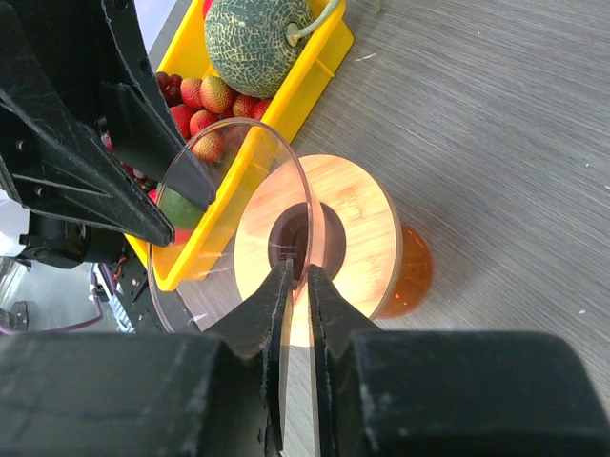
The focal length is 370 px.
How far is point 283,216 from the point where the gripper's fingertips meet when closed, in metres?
0.084

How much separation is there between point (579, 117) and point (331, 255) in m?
0.228

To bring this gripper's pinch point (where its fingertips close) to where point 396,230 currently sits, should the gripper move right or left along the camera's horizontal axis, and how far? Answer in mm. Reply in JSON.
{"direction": "right", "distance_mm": 52}

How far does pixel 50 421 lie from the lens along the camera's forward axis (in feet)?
0.098

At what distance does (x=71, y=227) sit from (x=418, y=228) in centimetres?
44.6

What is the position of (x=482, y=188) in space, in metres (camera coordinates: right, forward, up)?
(0.148, 0.313, 0.034)

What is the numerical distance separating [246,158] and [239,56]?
0.664 feet

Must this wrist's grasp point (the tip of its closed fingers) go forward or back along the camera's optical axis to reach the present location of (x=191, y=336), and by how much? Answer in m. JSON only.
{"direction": "back", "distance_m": 0.113}

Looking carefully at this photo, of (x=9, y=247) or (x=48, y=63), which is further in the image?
(x=9, y=247)

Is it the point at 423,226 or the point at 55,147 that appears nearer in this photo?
the point at 55,147

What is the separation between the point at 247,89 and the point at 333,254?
0.254 m

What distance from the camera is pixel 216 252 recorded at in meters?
0.239

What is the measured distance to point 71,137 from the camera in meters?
0.168

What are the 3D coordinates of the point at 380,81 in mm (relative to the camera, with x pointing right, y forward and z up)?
(77, 385, 152)

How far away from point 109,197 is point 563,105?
12.95 inches

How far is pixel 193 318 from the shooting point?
20.3 centimetres

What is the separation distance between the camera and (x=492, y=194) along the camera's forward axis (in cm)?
30.8

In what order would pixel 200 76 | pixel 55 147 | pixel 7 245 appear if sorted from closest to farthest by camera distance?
pixel 55 147 → pixel 7 245 → pixel 200 76

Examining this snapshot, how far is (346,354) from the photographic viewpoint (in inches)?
1.66

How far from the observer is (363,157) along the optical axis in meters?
0.382

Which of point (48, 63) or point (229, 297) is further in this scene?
point (229, 297)

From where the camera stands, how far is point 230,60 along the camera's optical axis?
367 mm

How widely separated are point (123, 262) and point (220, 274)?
16.25 inches

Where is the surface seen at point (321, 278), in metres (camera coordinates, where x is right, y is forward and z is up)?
(0.005, 0.124, -0.017)

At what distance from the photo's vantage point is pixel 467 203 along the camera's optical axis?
0.318 m

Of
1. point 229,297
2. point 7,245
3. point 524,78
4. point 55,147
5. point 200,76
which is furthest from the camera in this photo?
point 200,76

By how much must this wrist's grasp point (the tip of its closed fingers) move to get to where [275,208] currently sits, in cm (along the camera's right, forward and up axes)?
(-1.6, 8.0, 3.0)
